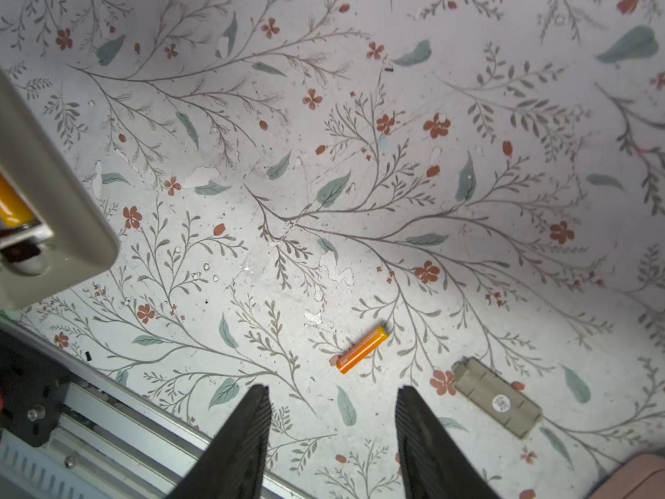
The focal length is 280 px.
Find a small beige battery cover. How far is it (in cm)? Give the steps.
Pixel: (514, 411)
Opposite edges: (483, 410), (505, 381)
Size in the image = √((505 - 483)² + (410 - 381)²) = 36 px
Real size ≈ 2.4 cm
Depth = focal length × real size / size in the image = 280 × 2.4 / 36 = 18.7 cm
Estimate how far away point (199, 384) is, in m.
0.23
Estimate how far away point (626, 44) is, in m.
0.17
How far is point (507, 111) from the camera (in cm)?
18.8
